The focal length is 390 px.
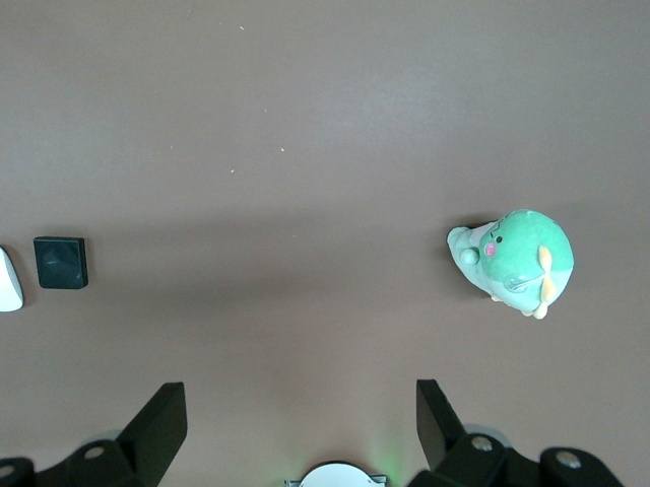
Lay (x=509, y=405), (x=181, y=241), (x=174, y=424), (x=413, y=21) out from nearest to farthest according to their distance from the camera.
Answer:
(x=174, y=424) < (x=413, y=21) < (x=181, y=241) < (x=509, y=405)

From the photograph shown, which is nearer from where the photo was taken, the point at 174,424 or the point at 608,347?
the point at 174,424

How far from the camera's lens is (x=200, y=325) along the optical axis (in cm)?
66.0

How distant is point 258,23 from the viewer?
55.3cm

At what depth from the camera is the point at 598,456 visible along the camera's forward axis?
70.5 centimetres

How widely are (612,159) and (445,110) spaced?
26.6 cm

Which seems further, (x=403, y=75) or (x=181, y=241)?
(x=181, y=241)

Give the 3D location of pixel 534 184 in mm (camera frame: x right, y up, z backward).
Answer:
(317, 93, -597)

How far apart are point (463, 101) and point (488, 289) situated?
0.898 ft

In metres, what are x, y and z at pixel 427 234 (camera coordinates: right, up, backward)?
(0.156, 0.016, -0.618)

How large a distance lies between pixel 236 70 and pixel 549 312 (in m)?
0.625

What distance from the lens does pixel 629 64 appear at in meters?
0.556

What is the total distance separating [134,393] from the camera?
2.269ft

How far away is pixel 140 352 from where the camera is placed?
67.3 centimetres

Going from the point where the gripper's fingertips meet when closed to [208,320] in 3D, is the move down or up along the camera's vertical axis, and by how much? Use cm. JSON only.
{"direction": "down", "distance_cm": 6.6}

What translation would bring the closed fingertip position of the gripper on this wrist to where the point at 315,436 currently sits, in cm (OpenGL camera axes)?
(-1.1, -28.7, -54.2)

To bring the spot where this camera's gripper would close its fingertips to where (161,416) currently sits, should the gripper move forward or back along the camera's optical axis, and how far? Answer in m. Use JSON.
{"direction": "back", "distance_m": 0.036}

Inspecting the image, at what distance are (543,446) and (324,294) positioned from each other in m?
0.491

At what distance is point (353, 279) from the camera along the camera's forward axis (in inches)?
25.08

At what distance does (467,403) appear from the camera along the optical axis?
2.250 ft

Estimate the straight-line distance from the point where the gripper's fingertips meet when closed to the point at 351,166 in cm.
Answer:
47.0

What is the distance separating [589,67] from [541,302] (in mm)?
359

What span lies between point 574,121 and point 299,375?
59.1 centimetres

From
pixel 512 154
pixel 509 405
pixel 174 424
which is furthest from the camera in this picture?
pixel 509 405

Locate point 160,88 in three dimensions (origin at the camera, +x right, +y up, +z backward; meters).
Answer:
(-0.245, 0.231, -0.575)

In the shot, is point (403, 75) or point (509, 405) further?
point (509, 405)

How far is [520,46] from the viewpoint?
1.815 ft
